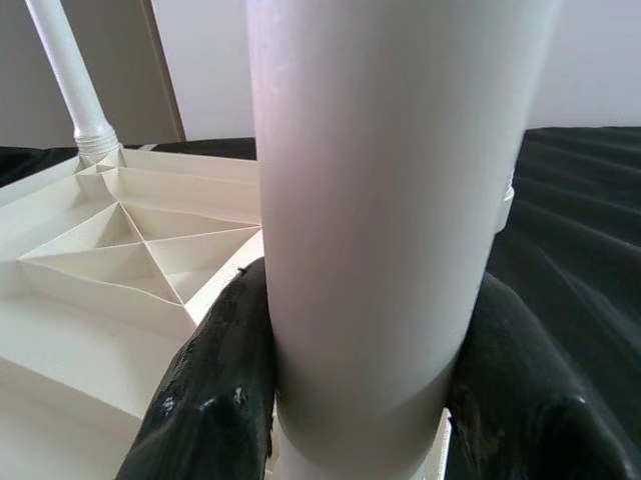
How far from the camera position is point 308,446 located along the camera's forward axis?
77 millimetres

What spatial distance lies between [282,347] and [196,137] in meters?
0.660

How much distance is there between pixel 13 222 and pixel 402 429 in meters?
0.471

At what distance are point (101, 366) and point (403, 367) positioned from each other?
9.71 inches

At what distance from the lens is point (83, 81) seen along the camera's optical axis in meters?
0.484

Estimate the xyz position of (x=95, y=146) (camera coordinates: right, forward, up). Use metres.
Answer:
(-0.277, 0.497, 0.112)

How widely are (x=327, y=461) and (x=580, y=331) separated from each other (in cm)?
25.5

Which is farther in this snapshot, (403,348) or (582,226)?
(582,226)

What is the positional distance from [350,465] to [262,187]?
54 millimetres

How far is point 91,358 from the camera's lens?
256 millimetres

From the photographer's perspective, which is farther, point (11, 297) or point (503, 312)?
point (11, 297)

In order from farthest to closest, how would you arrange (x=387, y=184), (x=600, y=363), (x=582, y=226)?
(x=582, y=226) > (x=600, y=363) > (x=387, y=184)

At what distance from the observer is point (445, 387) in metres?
0.069

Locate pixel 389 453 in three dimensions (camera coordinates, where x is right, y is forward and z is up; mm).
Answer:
(12, 72, -39)

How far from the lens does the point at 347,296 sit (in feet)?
0.186

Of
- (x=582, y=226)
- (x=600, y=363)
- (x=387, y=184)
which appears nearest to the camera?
(x=387, y=184)

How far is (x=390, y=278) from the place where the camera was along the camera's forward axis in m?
0.055

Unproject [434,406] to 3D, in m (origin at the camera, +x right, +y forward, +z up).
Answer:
(0.020, 0.070, -0.030)

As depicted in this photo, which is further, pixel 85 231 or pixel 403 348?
pixel 85 231

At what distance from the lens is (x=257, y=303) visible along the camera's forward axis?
0.069 metres

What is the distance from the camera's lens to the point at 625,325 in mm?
265

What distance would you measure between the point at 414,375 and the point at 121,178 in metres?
0.503

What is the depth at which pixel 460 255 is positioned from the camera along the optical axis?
0.184 feet
